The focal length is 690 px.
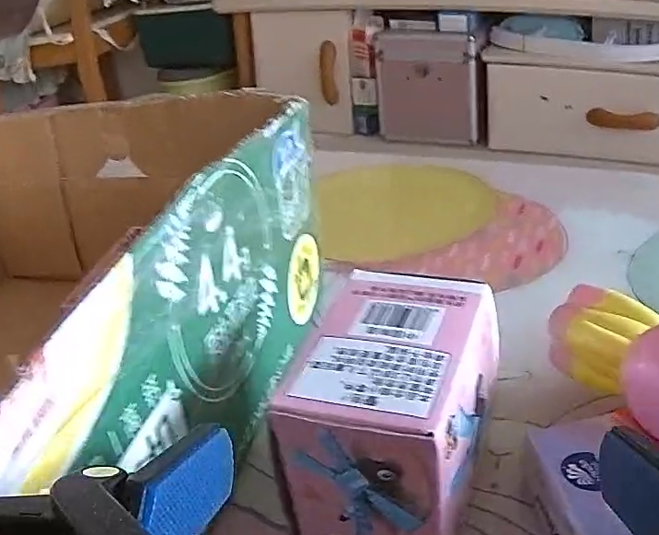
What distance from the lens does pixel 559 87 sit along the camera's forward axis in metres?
1.165

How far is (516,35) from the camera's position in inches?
47.08

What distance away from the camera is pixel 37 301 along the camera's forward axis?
38.4 cm

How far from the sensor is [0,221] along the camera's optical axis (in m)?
0.398

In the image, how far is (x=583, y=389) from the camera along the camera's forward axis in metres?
0.265

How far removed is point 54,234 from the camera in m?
0.387

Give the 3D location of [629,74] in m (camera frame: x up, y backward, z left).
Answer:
(0.348, -1.107, -0.519)

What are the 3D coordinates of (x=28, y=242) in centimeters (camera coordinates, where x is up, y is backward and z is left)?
(1.7, -39.7, 18.5)

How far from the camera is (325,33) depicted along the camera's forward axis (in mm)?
1341

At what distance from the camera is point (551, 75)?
3.808 ft

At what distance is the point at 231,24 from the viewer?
1450 mm

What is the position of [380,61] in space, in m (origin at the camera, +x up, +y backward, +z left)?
(0.396, -1.288, -0.092)
